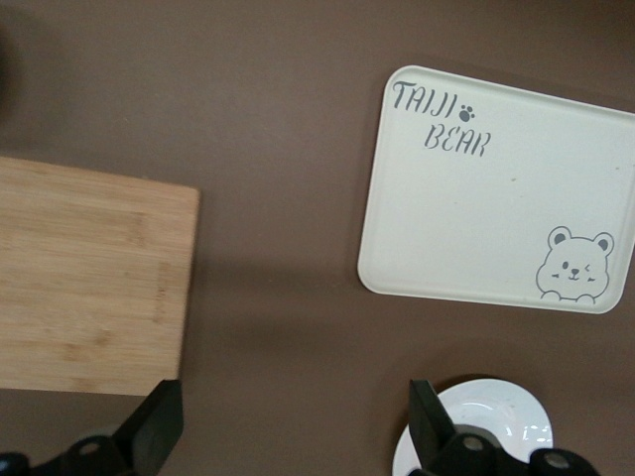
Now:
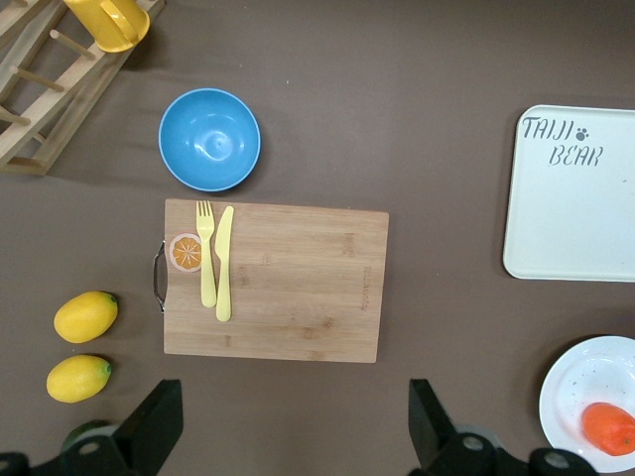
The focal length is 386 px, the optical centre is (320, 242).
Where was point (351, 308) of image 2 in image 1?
[138, 320]
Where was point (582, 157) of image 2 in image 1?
[466, 143]
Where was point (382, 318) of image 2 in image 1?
[188, 336]
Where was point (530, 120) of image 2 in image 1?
[403, 86]
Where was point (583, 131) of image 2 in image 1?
[469, 110]
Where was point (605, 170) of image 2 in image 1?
[492, 162]
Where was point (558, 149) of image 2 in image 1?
[436, 128]
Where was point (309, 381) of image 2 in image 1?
[75, 420]
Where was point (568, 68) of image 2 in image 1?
[453, 26]
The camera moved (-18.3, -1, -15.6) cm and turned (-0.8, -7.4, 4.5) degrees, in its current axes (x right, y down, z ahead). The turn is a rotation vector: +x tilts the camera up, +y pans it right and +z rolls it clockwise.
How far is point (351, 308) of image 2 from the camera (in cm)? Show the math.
In image 1: (138, 320)
Lens distortion: small
Without the rotation = (138, 320) rotated by (0.8, 7.4, -4.5) degrees = (202, 322)
Shift in x = 202 − 351 = -149 px
Pixels from centre = 202 − 320 = -118 px
Depth = (focal length × move right − pixels from centre × move ahead) ÷ shift = (386 × (-18.3) − (-118) × (-15.6)) ÷ (-149) = (-7063.8 − 1840.8) ÷ (-149) = -8904.6 ÷ (-149) = 59.8 cm
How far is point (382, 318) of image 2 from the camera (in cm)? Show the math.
In image 1: (188, 336)
Lens distortion: small
Without the rotation = (188, 336) rotated by (0.8, 7.4, -4.5) degrees = (249, 335)
Shift in x = 249 − 382 = -133 px
Pixels from centre = 249 − 320 = -71 px
Depth = (focal length × move right − pixels from centre × move ahead) ÷ shift = (386 × (-18.3) − (-71) × (-15.6)) ÷ (-133) = (-7063.8 − 1107.6) ÷ (-133) = -8171.4 ÷ (-133) = 61.4 cm
